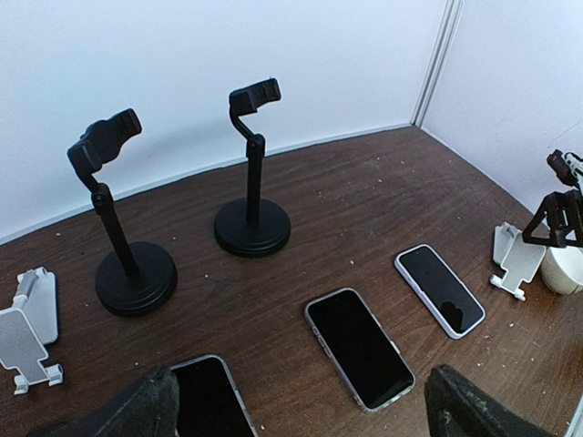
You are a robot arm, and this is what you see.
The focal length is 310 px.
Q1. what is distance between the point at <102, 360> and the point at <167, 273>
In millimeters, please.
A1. 136

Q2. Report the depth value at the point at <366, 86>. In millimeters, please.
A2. 669

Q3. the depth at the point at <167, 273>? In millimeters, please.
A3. 357

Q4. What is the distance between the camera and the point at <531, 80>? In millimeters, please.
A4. 532

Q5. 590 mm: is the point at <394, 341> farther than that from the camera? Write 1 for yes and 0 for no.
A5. 0

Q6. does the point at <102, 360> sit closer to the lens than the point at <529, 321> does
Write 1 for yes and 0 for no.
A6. 1

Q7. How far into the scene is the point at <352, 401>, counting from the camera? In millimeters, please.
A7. 290

